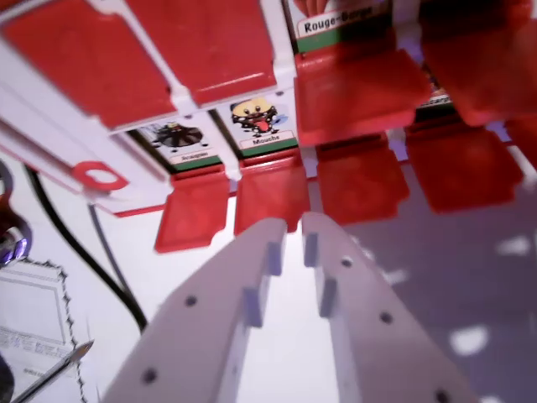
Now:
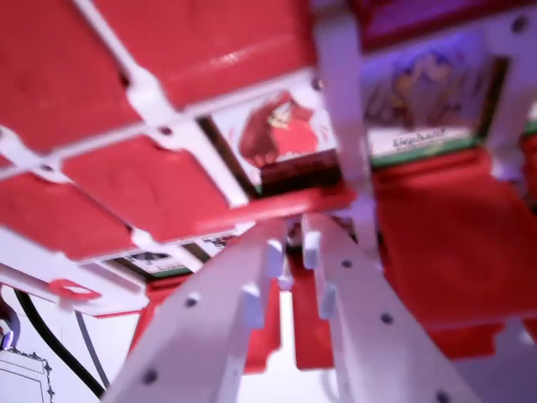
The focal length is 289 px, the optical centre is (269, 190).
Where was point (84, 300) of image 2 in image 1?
[106, 191]
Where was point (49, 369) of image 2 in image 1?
[64, 276]
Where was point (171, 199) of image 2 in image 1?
[220, 39]
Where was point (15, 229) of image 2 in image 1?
[53, 78]
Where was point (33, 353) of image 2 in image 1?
[47, 261]
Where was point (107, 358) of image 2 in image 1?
[126, 259]
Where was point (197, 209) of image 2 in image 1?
[243, 57]
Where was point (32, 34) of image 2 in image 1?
out of view
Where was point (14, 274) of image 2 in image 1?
[40, 150]
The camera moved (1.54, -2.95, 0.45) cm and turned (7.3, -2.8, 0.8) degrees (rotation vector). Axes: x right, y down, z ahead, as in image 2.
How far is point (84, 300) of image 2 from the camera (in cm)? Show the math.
Match in image 1: (106, 191)
Lens distortion: small
Corrected for the turn = (106, 191) rotated by (-7.3, 2.8, -0.8) degrees = (123, 230)
Disparity in y = 230 - 300 = -70 px
Pixels from centre = 230 - 190 = 40 px
Depth = (focal length * move down - pixels from centre * move ahead) / disparity = (289 * (-2.95) - 40 * 0.45) / (-70) = (-852.55 - 18) / (-70) = -870.55 / (-70) = 12.4 cm
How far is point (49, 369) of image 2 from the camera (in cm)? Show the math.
Match in image 1: (64, 276)
Lens distortion: small
Corrected for the turn = (64, 276) rotated by (-7.3, 2.8, -0.8) degrees = (77, 317)
Disparity in y = 317 - 369 = -52 px
Pixels from centre = 317 - 190 = 127 px
Depth = (focal length * move down - pixels from centre * move ahead) / disparity = (289 * (-2.95) - 127 * 0.45) / (-52) = (-852.55 - 57.15) / (-52) = -909.7 / (-52) = 17.5 cm
